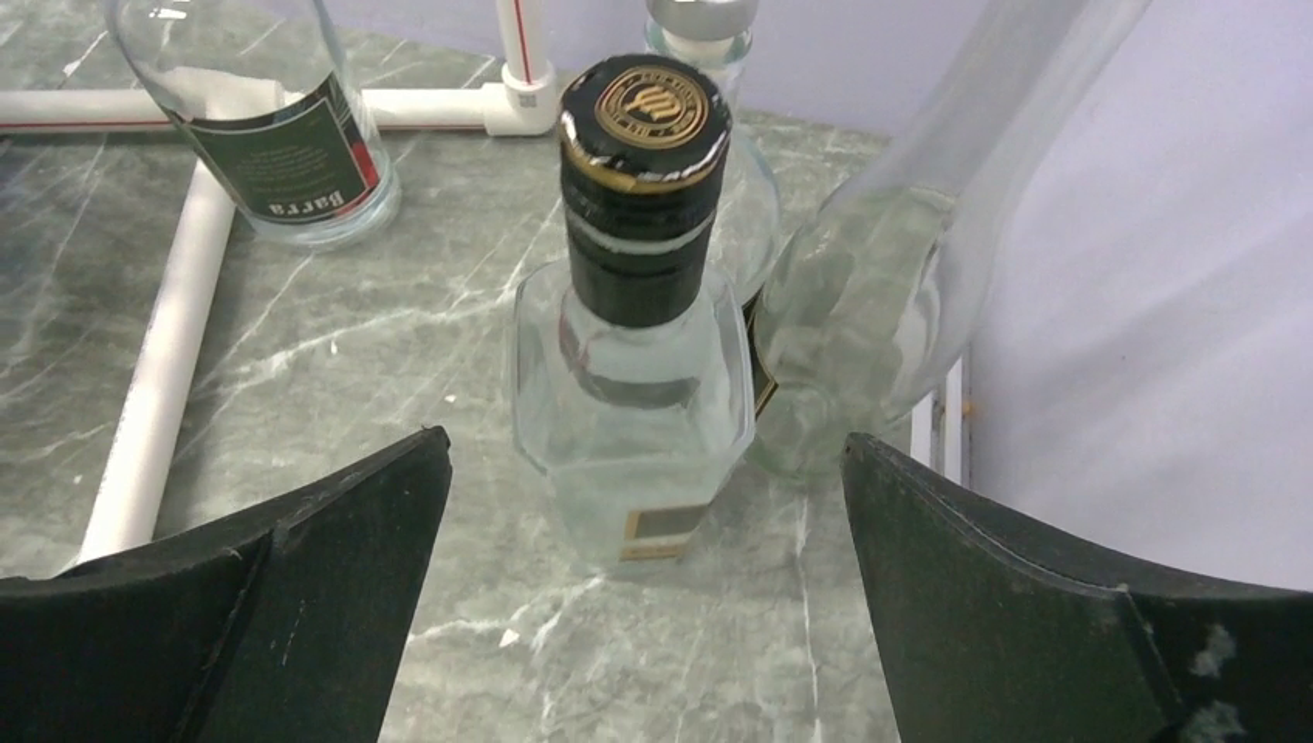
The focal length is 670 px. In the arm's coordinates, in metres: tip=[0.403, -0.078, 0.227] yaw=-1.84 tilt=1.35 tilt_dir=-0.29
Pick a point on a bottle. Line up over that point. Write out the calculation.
Bottle: at (253, 89)
Spot straight below the gripper: (627, 601)
Error right in the image ≈ -0.182 m
Error up in the image ≈ 0.204 m
Image right, in the arm's axes = (cos(yaw), sin(yaw)) = (cos(-1.84), sin(-1.84)) = (-0.266, -0.964)
Image up, in the arm's axes = (-sin(yaw), cos(yaw)) = (0.964, -0.266)
Move = error right × image right + error up × image up = -0.182 × (-0.266, -0.964) + 0.204 × (0.964, -0.266) = (0.245, 0.121) m
Goal = tip + move = (0.403, -0.078) + (0.245, 0.121) = (0.648, 0.043) m
Distance to move = √(0.245² + 0.121²) = 0.273 m
Lined up already (within 0.02 m)? 0.273 ≥ 0.02, so no
